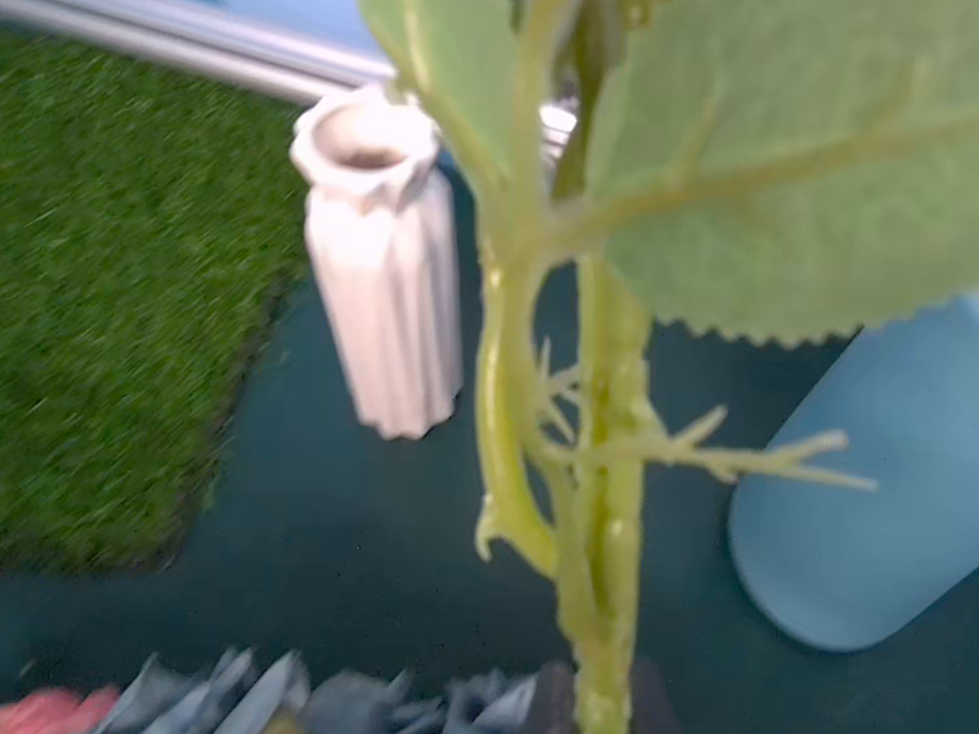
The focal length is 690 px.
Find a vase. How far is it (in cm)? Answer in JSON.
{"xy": [366, 143], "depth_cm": 27.6}
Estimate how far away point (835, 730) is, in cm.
33.4
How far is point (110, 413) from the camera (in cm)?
36.8
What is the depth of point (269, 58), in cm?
44.4
